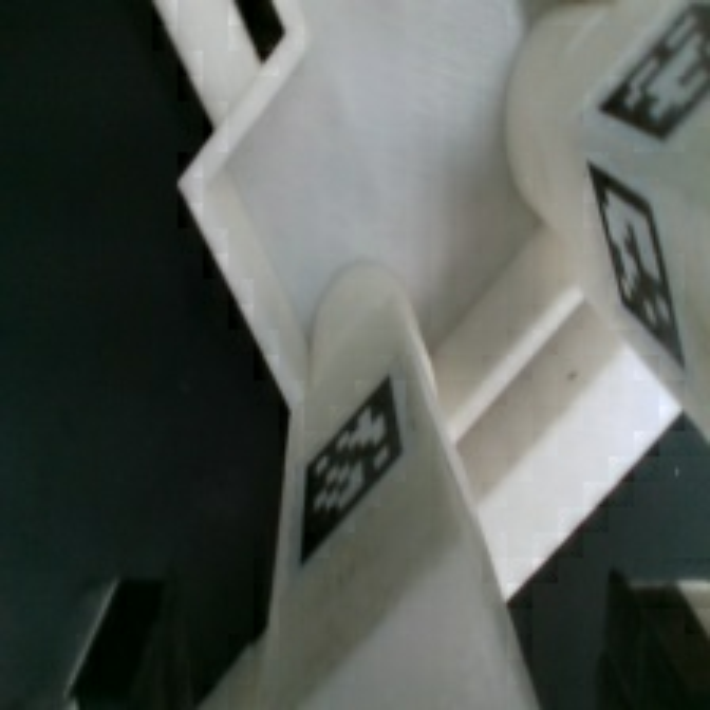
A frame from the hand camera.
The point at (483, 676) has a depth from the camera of 67 millimetres.
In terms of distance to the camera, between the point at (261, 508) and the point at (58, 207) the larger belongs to the point at (261, 508).
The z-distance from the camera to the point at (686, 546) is 187 millimetres.
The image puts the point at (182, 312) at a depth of 149 millimetres.
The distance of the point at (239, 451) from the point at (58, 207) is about 64 millimetres.
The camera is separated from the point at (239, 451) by 160 millimetres.
